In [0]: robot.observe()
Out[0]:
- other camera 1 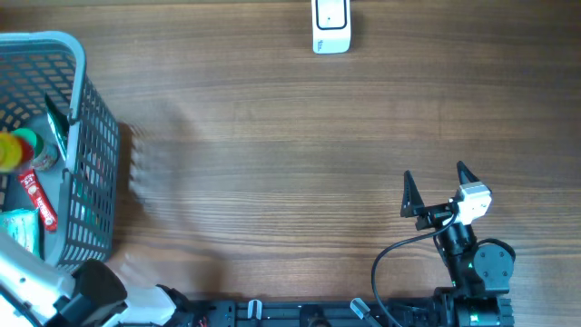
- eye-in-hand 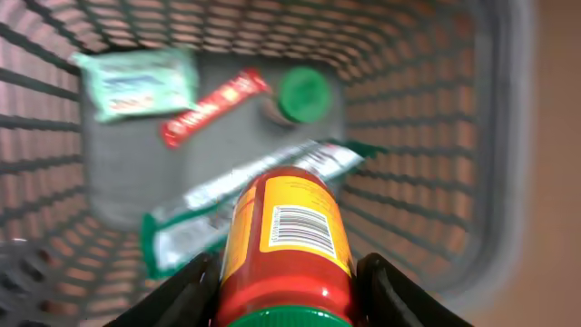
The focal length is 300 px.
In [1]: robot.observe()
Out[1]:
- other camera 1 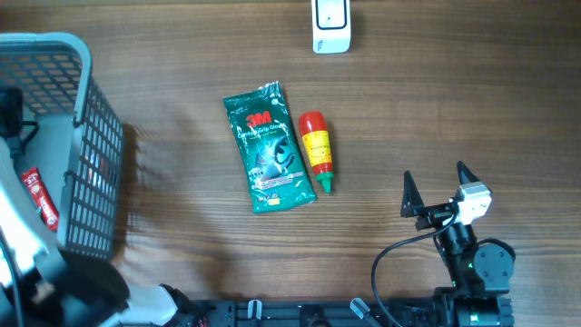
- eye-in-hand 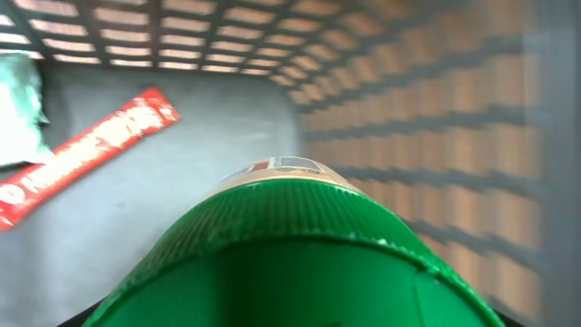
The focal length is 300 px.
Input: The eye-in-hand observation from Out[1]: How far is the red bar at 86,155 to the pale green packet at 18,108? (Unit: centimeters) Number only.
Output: 5
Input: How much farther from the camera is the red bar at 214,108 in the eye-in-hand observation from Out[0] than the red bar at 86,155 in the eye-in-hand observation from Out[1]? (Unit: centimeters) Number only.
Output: 16
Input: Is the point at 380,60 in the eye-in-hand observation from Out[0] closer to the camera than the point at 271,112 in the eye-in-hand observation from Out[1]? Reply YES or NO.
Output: NO
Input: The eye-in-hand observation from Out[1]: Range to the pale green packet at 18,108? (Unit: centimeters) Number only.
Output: 20
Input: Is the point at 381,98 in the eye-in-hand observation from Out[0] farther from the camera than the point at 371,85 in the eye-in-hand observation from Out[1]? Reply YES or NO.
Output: YES
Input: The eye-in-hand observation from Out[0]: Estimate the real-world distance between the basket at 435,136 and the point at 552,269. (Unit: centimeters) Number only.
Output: 40
